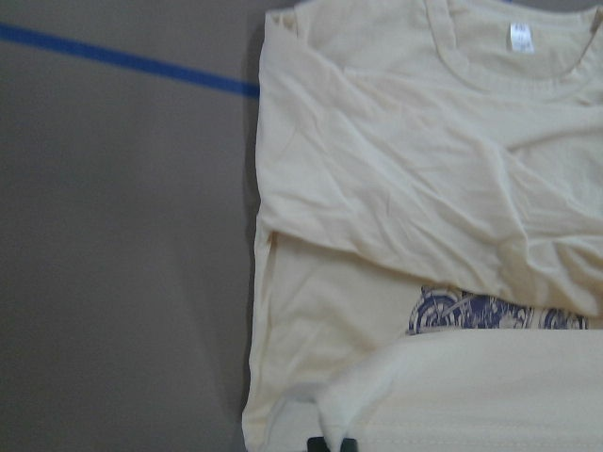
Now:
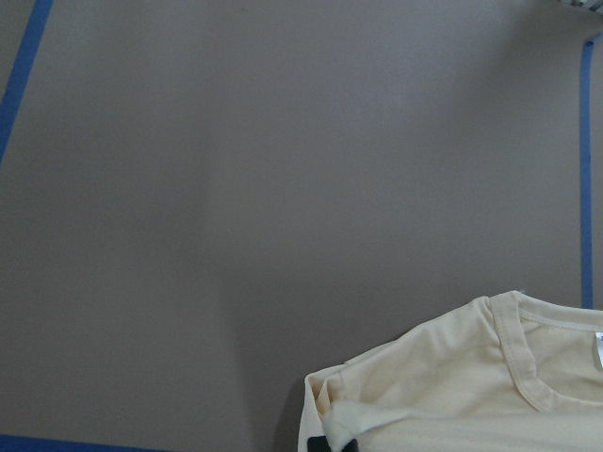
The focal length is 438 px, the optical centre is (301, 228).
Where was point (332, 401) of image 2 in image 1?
[288, 29]
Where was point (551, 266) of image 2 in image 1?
out of view
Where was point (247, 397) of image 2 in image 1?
[217, 22]
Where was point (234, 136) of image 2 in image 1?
out of view
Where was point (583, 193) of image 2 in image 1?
out of view
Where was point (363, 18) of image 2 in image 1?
out of view
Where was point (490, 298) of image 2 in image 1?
out of view
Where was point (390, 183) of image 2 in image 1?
out of view
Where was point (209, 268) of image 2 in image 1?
out of view
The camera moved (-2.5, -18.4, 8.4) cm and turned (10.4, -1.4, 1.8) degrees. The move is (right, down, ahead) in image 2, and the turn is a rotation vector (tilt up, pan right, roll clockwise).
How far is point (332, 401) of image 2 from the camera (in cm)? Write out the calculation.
Same point in image 1: (288, 29)
Lens distortion: small
Without the rotation = (288, 29) rotated by (-10.4, 1.4, -1.8) degrees = (295, 119)
Parallax in y = 119 - 401 = -282 px
Pixels from centre = 119 - 228 = -109 px
Depth = (focal length * move down - pixels from centre * move ahead) / parallax = (438 * (-18.4) - (-109) * 8.4) / (-282) = (-8059.2 - (-915.6)) / (-282) = -7143.6 / (-282) = 25.3 cm
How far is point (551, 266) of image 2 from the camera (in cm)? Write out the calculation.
Same point in image 1: out of view, so can't triangulate
Depth ~ 31.5 cm
